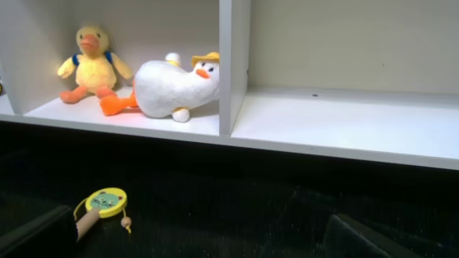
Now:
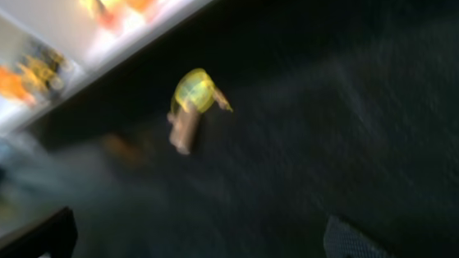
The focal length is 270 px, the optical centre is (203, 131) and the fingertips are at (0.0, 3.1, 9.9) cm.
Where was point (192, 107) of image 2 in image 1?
[96, 212]
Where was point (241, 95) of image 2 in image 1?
[145, 226]
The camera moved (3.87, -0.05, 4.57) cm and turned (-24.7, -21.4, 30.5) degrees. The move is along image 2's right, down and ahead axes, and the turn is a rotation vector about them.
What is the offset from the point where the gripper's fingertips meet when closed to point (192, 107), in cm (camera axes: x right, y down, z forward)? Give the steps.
Same point in image 1: (96, 212)
Lens distortion: small
Without the rotation = (96, 212) rotated by (24.7, 21.4, -30.5) degrees = (222, 109)
Disparity in x = 222 − 192 = 30 px
Pixels from centre = 222 − 203 = 19 px
Depth = (focal length × move right − pixels from centre × move ahead) / disparity = (270 × 3.87 − 19 × 4.57) / 30 = (1044.9 − 86.83) / 30 = 958.07 / 30 = 31.9 cm
Right of the camera = (x − centre x) × depth / focal length = (192 − 203) × 31.9 / 270 = -1.3 cm
Down from the camera = (y − centre y) × depth / focal length = (107 − 131) × 31.9 / 270 = -2.8 cm
From the fingertips = (right, down, depth) − fingertips = (-1.3, -2.8, 31.9) − (0.0, 3.1, 9.9) = (-1.3, -5.9, 22.0) cm
Is that point where the fingertips would close? no
